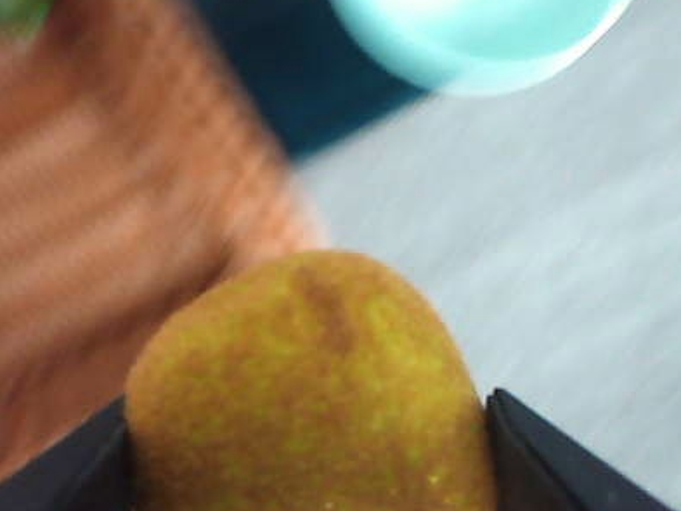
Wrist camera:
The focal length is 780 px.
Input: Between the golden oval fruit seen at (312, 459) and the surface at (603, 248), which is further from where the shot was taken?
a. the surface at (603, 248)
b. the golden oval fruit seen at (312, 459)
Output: a.
